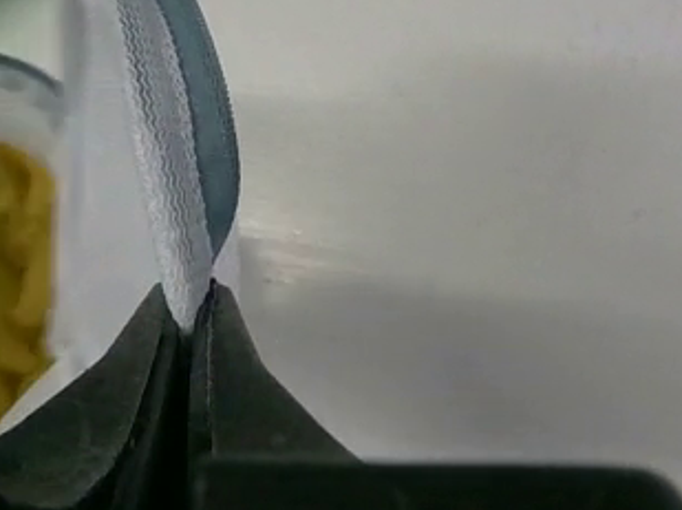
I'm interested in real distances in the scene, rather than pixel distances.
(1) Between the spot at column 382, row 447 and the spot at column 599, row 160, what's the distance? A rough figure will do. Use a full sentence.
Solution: The distance separating the spot at column 382, row 447 and the spot at column 599, row 160 is roughly 157 mm.
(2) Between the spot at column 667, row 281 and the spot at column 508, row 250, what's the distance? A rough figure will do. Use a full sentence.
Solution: The distance separating the spot at column 667, row 281 and the spot at column 508, row 250 is roughly 65 mm.
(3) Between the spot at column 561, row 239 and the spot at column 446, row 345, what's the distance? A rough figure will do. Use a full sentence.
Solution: The distance separating the spot at column 561, row 239 and the spot at column 446, row 345 is roughly 68 mm.
